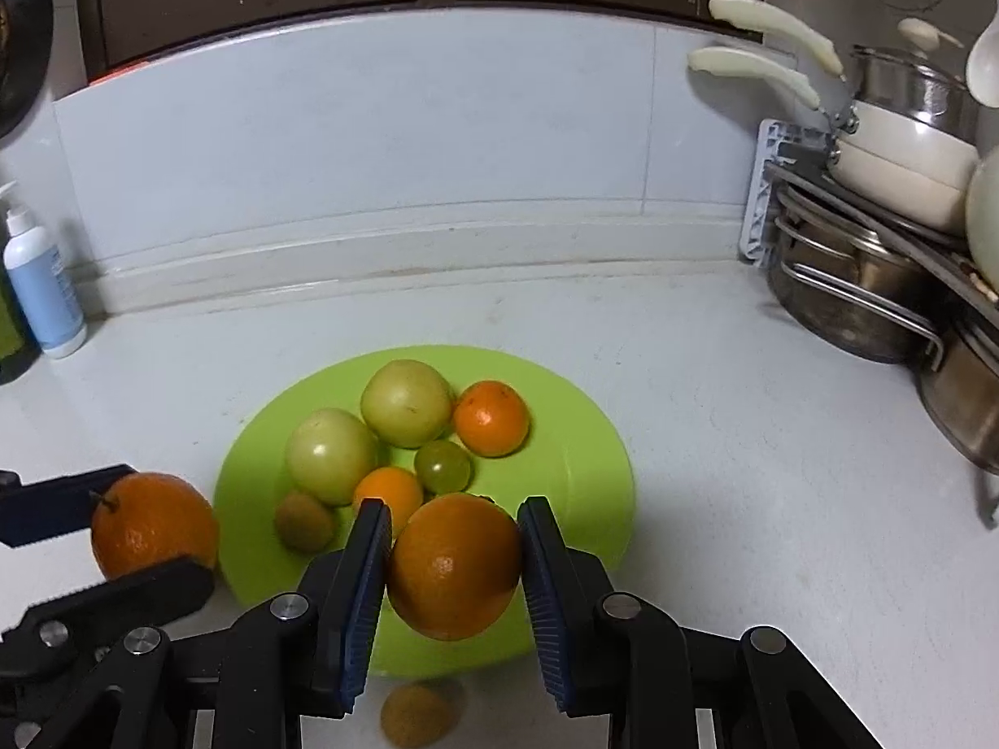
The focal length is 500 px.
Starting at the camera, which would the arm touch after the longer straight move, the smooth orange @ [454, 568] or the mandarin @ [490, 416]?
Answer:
the mandarin
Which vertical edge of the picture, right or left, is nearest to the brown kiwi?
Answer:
left
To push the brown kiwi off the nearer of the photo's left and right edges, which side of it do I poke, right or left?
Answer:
right
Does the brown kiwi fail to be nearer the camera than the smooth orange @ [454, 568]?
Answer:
yes
